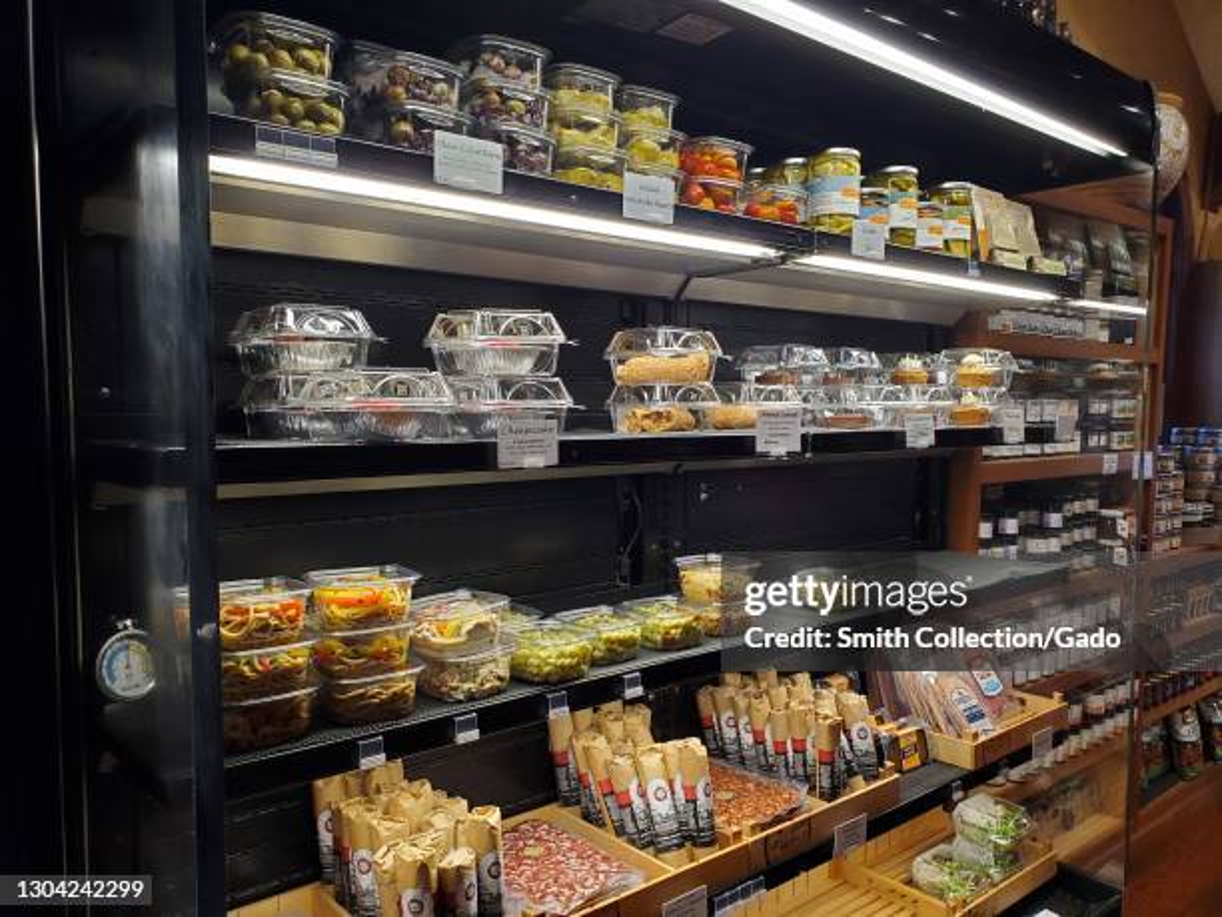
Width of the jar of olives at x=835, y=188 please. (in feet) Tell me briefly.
Probably around 0.3 ft.
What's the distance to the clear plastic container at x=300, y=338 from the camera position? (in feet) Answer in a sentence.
It's about 4.9 ft away.
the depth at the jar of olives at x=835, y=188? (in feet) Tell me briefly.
About 6.5 ft from the camera.
